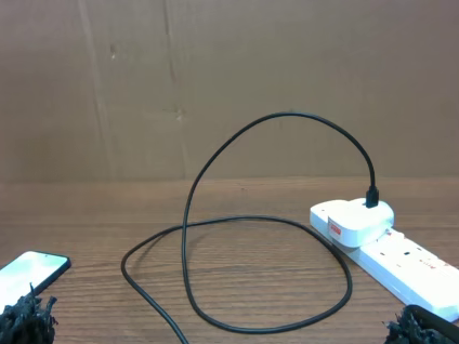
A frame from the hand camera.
How far forward until the jaws are level with the white power strip at <416, 275>? In metres, please.
Answer:
about 0.201 metres
Checking alignment with the white power strip at <416, 275>: does the arm go left or right?
Answer:
right
How far should the hand move laterally to line up with the phone at <35, 268>? In metres, please.
Answer:
left 0.233 metres
What is the forward (approach-axis) distance from the jaw tips to the phone at <35, 268>? In metres, please.
Answer:
about 0.269 metres
